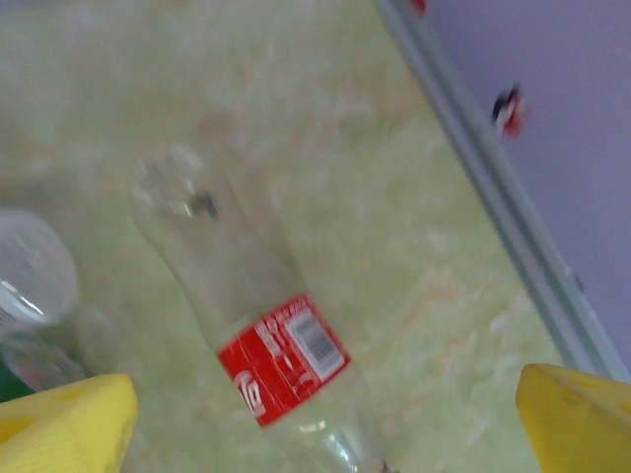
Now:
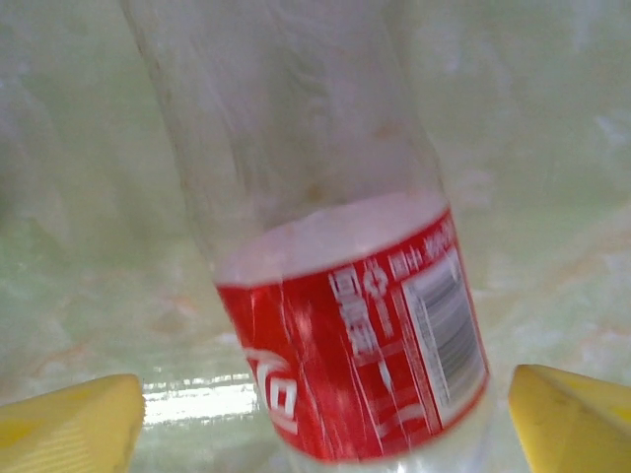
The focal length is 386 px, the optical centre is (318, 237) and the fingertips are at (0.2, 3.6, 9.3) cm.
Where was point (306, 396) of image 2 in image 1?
[261, 384]
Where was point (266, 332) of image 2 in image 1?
[239, 362]
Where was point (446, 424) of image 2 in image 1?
[323, 381]
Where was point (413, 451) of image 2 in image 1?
[312, 397]
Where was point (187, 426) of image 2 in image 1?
out of view
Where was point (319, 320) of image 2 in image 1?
[255, 347]
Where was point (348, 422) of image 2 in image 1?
[280, 389]
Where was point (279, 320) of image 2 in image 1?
[242, 353]
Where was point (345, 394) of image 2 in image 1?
[275, 375]
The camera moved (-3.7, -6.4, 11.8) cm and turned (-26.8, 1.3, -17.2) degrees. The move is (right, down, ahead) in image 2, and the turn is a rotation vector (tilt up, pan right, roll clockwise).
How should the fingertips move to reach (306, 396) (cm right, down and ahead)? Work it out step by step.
In image 1: (261, 384)
Lens distortion: small
Without the rotation = (261, 384) rotated by (26.8, -1.3, 17.2) degrees = (243, 176)
Disparity in y = 176 - 396 = -220 px
Pixels from centre = 176 - 237 = -61 px
Depth = (focal length * move down - pixels from centre * move ahead) / disparity = (386 * (-6.4) - (-61) * 11.8) / (-220) = (-2470.4 - (-719.8)) / (-220) = -1750.6 / (-220) = 8.0 cm
Right of the camera = (x - centre x) * depth / focal length = (306 - 318) * 8.0 / 386 = -0.2 cm
Down from the camera = (y - centre y) * depth / focal length = (396 - 237) * 8.0 / 386 = 3.3 cm
Offset = (right, down, depth) - fingertips = (-0.2, 3.3, 8.0) - (0.2, 3.6, 9.3) = (-0.4, -0.3, -1.3) cm
Would closing now pinch that exact spot? yes
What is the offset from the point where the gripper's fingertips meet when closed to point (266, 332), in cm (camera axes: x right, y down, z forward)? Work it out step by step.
In image 1: (239, 362)
Lens distortion: small
Without the rotation = (239, 362) rotated by (26.8, -1.3, 17.2) degrees = (226, 150)
Disparity in y = 150 - 332 = -182 px
Pixels from centre = 150 - 237 = -87 px
Depth = (focal length * move down - pixels from centre * move ahead) / disparity = (386 * (-6.4) - (-87) * 11.8) / (-182) = (-2470.4 - (-1026.6)) / (-182) = -1443.8 / (-182) = 7.9 cm
Right of the camera = (x - centre x) * depth / focal length = (266 - 318) * 7.9 / 386 = -1.1 cm
Down from the camera = (y - centre y) * depth / focal length = (332 - 237) * 7.9 / 386 = 1.9 cm
Offset = (right, down, depth) - fingertips = (-1.1, 1.9, 7.9) - (0.2, 3.6, 9.3) = (-1.3, -1.7, -1.4) cm
Would closing now pinch that exact spot? no
